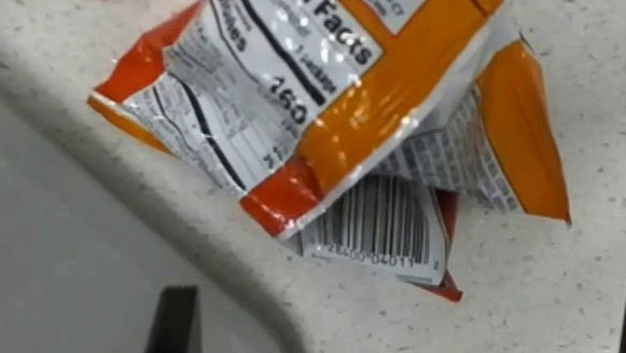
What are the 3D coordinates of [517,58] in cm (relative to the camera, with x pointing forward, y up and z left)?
(17.6, 2.5, -4.4)

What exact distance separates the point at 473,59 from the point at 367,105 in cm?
2.3

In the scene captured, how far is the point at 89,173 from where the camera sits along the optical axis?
0.798 ft

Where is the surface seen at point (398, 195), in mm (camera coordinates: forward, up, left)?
(198, -5, -21)

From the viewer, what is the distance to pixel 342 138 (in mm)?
165

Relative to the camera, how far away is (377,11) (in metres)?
0.155

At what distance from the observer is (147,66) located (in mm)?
210

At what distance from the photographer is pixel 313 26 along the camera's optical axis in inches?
6.23

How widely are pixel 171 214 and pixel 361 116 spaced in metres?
0.109

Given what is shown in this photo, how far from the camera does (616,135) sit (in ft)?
0.812

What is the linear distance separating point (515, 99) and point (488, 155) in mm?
14

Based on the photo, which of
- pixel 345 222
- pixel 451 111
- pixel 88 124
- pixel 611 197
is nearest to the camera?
pixel 451 111

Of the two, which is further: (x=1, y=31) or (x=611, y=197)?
(x=611, y=197)

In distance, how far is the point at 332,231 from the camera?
0.208m

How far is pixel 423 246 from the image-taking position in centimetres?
20.2

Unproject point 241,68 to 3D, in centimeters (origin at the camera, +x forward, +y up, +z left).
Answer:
(17.2, 2.3, 1.6)

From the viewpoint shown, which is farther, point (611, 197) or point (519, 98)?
point (611, 197)

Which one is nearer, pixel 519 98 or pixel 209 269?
pixel 519 98

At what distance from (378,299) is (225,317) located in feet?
0.177

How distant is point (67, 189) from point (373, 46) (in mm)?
121

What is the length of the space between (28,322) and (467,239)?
0.155 metres

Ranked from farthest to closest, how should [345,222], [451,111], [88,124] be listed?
1. [88,124]
2. [345,222]
3. [451,111]

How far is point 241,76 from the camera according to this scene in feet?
0.573
